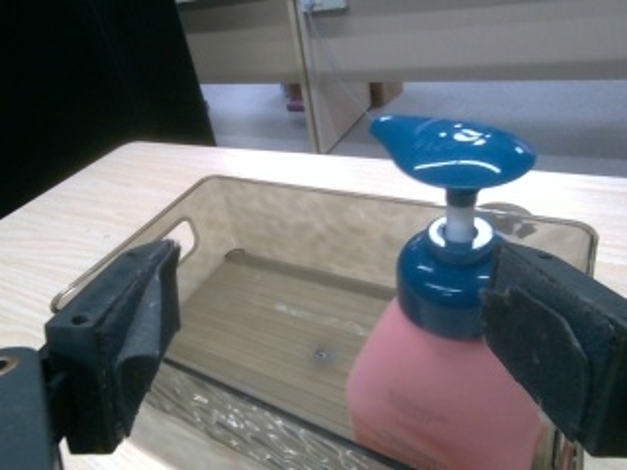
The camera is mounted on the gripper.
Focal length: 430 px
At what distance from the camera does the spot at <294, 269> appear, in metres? about 0.346 m
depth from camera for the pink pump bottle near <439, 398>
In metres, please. about 0.136 m
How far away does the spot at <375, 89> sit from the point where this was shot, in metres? about 2.187 m
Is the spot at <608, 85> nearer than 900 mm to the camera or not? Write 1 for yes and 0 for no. 0
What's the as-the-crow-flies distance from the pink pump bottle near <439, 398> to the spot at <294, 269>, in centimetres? about 21.8 cm
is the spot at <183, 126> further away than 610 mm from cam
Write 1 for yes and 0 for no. 1
